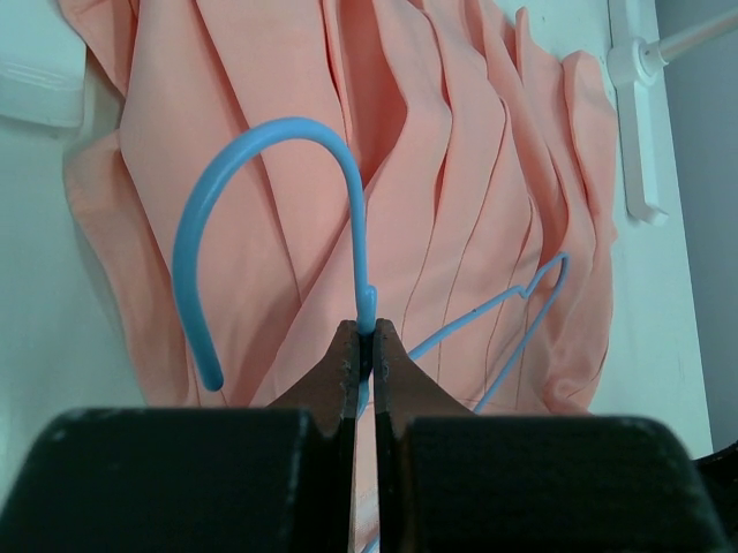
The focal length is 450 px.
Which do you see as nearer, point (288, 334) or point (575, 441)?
point (575, 441)

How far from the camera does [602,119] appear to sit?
1.222 ft

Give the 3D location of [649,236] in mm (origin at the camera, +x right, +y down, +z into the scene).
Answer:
(314, -44, 495)

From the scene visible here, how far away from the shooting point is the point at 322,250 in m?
0.213

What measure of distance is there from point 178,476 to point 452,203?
23.0 cm

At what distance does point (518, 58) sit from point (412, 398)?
34.7 centimetres

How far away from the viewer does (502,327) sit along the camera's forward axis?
0.291m

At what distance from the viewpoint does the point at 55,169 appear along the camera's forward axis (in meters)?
0.168

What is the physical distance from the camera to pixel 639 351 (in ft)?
1.468

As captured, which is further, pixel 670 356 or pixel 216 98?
pixel 670 356

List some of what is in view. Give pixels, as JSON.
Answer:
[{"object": "blue hanger", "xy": [360, 254]}]

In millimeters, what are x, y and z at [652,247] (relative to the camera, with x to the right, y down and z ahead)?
(317, -32, 496)

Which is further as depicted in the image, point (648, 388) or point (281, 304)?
point (648, 388)

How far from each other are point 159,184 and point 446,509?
0.190 m

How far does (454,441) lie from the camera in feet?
0.104

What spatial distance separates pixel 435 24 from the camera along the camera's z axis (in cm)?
26.1

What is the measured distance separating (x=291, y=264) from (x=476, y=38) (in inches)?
9.27

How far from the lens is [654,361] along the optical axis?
464mm
